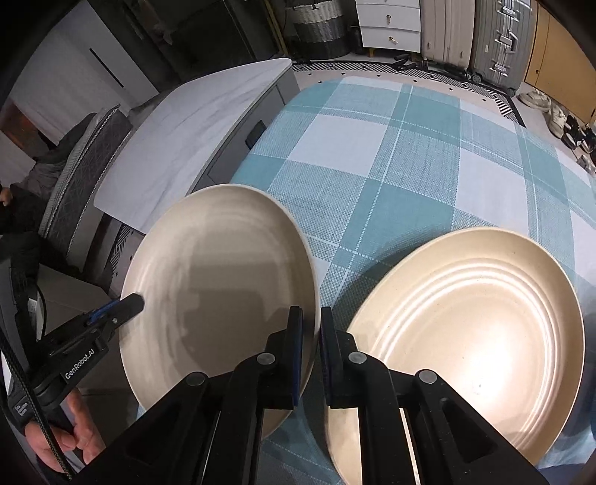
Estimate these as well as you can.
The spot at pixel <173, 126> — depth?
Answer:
458 millimeters
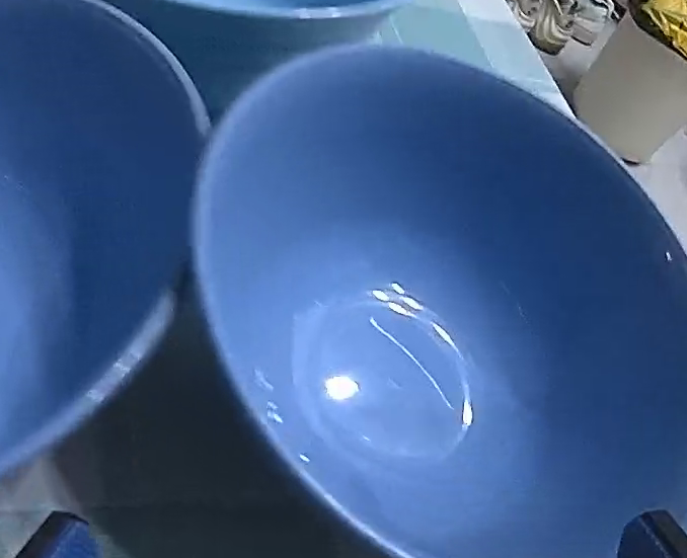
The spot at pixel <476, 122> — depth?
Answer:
216 millimeters
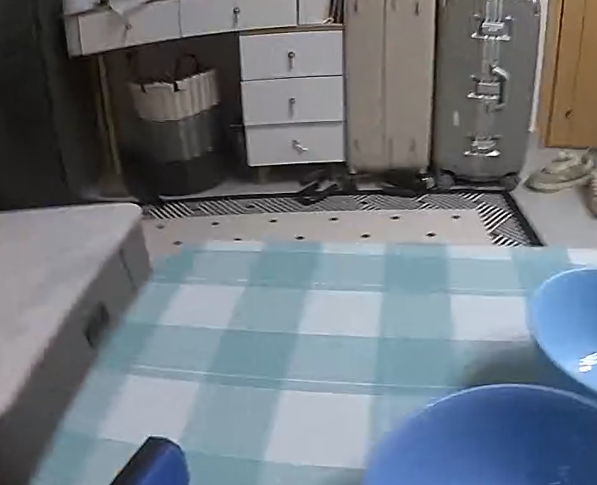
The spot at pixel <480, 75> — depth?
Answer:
1580 millimeters
